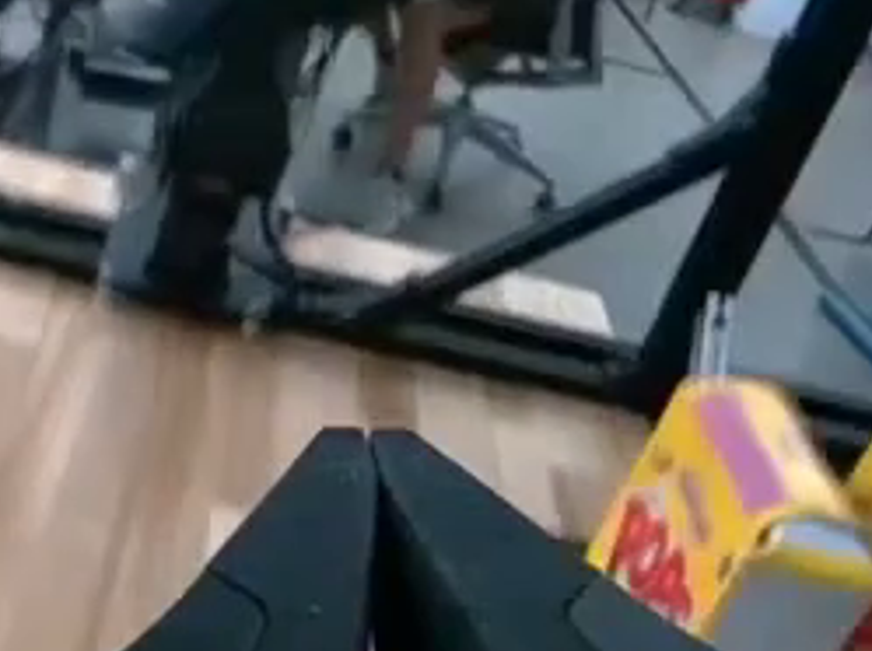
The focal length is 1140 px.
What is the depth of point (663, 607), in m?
0.34
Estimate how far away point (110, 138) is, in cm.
285.2
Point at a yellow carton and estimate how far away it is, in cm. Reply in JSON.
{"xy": [730, 540], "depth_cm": 31.1}
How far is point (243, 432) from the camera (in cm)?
72.9
